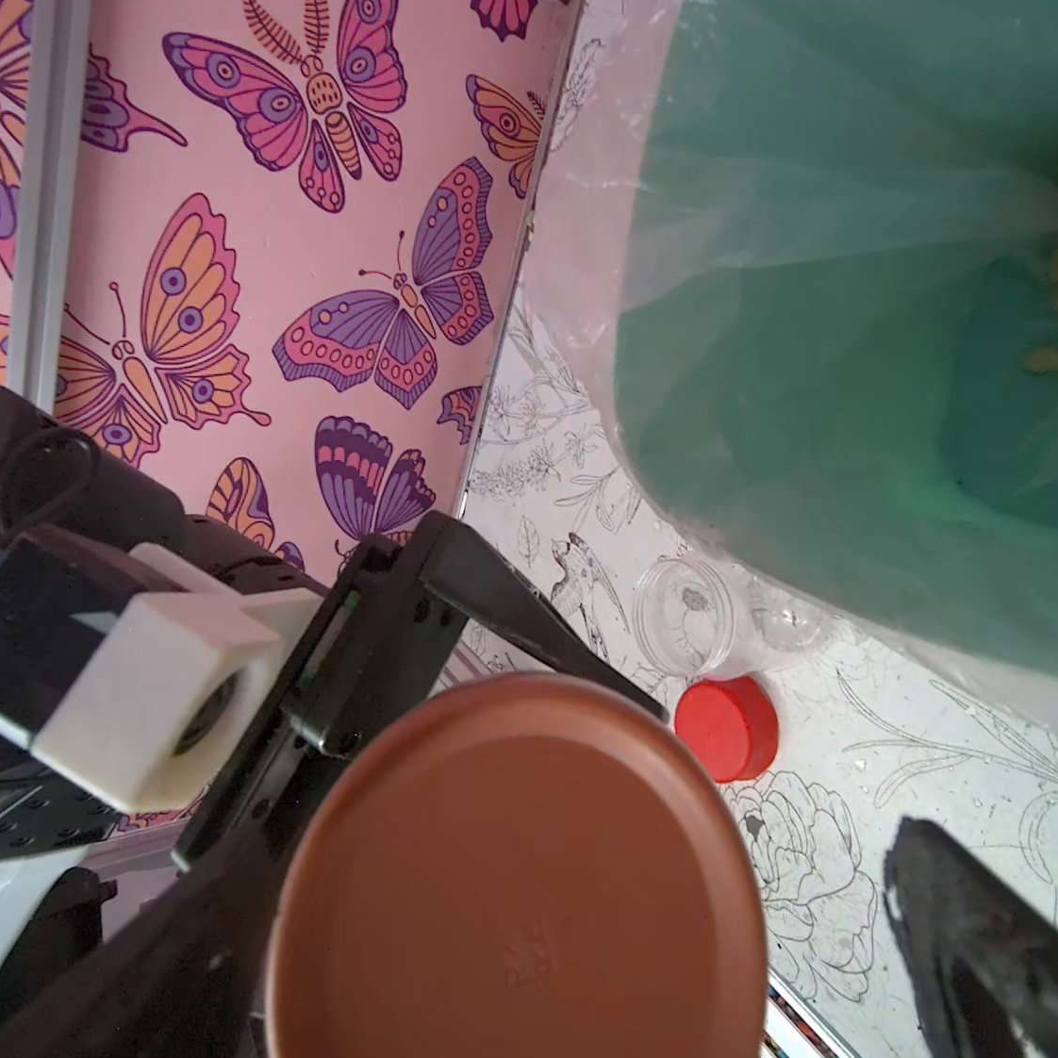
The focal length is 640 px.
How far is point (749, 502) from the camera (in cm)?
19.7
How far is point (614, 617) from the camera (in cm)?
56.1
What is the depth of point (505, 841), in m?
0.11
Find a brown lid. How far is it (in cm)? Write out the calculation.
Pixel: (522, 923)
Edges: (288, 876), (753, 876)
Apparent size = 753 - 288 = 465 px
True size ~ 7.6 cm
Distance from the camera = focal length * true size / apparent size = 640 * 7.6 / 465 = 10.5 cm
